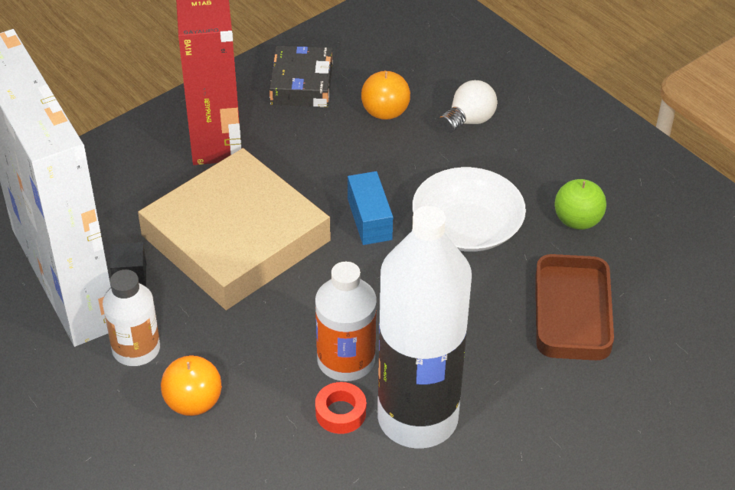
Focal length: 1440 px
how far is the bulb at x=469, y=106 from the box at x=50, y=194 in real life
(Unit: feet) Somewhere around 2 ft.
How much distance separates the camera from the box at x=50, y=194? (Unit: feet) The depth is 5 ft.
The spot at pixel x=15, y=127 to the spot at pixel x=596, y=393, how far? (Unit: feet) That's roughly 2 ft.
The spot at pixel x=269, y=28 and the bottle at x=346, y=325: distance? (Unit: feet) About 6 ft apart.
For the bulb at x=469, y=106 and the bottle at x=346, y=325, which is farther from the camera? The bulb, it's more distant.
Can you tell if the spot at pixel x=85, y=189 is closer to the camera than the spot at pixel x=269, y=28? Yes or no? yes
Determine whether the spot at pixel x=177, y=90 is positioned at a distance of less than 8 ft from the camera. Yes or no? yes
